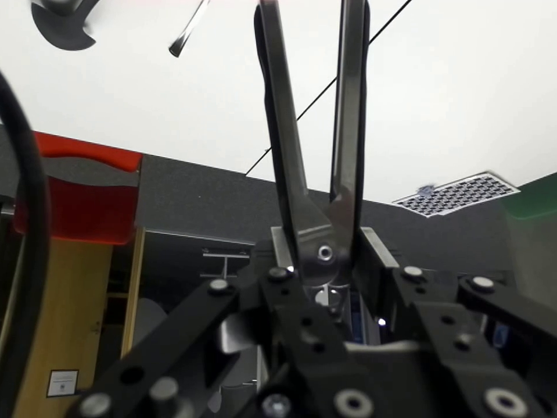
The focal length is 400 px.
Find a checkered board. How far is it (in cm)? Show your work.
Position in the image: (456, 195)
Endpoints: (409, 210), (504, 181)
Apparent size = √((504 - 409)² + (210 - 181)²) = 99 px
True size ≈ 28.8 cm
Depth = focal length × true size / apparent size = 400 × 28.8 / 99 = 116.4 cm
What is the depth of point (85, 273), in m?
4.171
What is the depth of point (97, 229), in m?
1.716
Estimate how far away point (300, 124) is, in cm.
87.8
